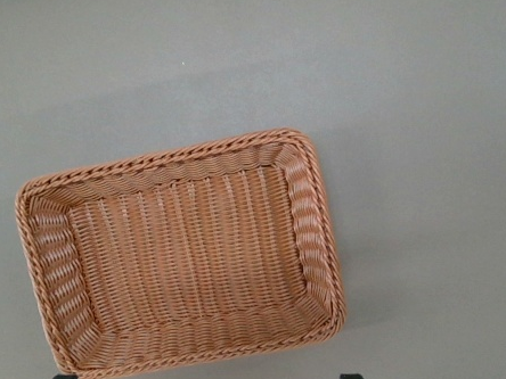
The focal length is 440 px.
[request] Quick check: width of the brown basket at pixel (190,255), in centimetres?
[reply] That'd be about 23.9 centimetres.
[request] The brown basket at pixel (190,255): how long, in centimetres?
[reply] Maybe 33.9 centimetres.
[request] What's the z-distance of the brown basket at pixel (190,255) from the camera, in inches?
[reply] Looks like 21.5 inches.
